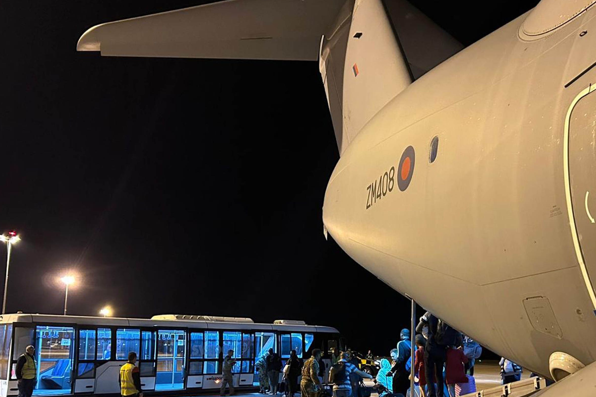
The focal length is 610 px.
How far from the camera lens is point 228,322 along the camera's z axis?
667 inches

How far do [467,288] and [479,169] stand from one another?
98cm

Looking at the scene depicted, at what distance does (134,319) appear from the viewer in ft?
50.8

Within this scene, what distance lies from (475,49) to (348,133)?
12.4ft

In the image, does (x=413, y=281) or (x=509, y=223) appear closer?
(x=509, y=223)

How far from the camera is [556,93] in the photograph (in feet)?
11.8

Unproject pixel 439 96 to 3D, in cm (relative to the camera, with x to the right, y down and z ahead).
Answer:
(116, -84, 499)

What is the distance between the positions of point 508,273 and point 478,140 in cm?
93

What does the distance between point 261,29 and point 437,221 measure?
472cm

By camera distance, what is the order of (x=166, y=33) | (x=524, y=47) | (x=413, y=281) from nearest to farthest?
(x=524, y=47) < (x=413, y=281) < (x=166, y=33)

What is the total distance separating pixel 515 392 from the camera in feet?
18.1

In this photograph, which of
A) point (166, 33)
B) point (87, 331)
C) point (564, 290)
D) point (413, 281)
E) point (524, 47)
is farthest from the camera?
point (87, 331)

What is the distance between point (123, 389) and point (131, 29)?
5.63m

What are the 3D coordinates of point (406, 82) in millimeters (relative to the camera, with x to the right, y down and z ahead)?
(1213, -1295, 6796)

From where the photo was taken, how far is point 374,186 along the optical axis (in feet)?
19.3

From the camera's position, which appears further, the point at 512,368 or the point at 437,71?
the point at 512,368

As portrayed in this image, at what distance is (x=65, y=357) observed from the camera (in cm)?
1443

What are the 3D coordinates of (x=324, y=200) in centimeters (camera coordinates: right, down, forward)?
(34, 3, 786)

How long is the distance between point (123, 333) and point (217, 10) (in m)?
9.78

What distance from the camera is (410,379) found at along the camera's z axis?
9.11 meters

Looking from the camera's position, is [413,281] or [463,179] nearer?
[463,179]

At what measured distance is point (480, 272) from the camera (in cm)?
426

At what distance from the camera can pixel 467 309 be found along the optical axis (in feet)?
15.6
